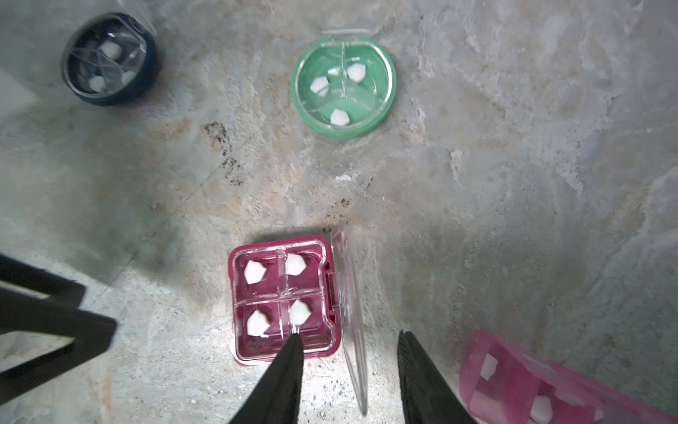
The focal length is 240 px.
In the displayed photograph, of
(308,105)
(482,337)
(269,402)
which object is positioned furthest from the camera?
(308,105)

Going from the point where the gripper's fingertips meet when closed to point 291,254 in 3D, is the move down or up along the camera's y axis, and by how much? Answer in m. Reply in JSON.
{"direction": "up", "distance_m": 0.024}

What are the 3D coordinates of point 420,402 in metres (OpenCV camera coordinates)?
(0.022, 0.051, 0.067)

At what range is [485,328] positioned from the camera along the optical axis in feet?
0.502

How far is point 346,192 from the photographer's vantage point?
6.79 inches

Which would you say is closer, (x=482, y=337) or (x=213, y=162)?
(x=482, y=337)

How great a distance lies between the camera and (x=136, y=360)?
0.160 metres

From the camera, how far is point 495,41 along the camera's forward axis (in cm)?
18.6

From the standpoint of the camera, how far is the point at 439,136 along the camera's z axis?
0.176m

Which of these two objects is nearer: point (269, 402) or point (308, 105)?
point (269, 402)

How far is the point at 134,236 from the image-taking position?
175mm

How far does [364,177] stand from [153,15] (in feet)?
0.774

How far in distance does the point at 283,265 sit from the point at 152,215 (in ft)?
0.367

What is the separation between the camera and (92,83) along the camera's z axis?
193mm

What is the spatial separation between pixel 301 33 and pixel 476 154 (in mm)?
167

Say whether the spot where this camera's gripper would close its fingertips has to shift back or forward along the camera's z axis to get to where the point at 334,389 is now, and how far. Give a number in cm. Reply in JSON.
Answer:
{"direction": "forward", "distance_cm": 5.7}

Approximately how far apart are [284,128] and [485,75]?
0.158 metres

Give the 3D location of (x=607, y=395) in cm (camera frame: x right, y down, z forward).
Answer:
(15.9, 10.4, 14.2)

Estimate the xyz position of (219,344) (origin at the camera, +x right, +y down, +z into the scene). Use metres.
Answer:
(-0.083, 0.084, 0.159)

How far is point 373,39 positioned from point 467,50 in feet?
0.242

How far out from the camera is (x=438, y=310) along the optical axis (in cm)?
15.6

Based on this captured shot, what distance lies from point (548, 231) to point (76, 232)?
339 millimetres

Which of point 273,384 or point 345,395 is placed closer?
point 273,384

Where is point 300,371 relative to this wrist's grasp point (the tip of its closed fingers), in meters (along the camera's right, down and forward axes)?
(-0.017, 0.008, -0.002)

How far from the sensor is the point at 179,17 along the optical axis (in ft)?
0.688

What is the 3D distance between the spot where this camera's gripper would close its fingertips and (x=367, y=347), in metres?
0.069

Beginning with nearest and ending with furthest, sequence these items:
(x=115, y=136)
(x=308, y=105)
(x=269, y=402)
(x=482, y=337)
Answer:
(x=269, y=402) < (x=482, y=337) < (x=308, y=105) < (x=115, y=136)
